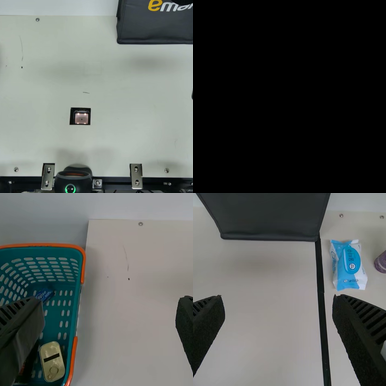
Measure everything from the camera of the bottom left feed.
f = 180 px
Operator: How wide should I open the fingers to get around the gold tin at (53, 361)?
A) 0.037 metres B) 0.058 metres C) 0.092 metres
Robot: B
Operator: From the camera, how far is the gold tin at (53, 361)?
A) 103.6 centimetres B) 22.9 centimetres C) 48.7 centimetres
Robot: C
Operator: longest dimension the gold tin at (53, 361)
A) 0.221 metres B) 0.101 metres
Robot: B
